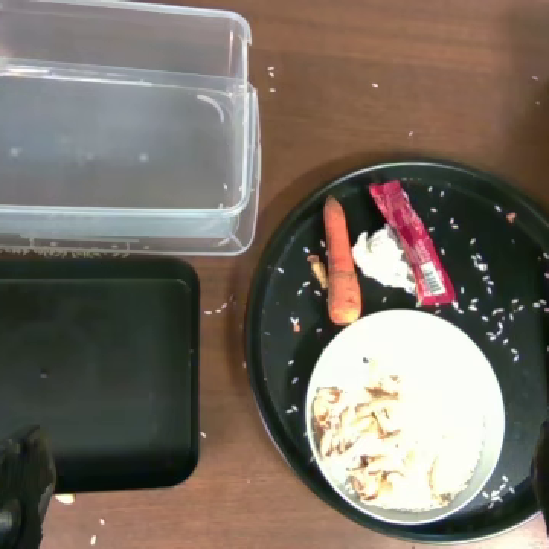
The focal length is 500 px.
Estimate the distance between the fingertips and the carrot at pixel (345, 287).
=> 36.4 cm
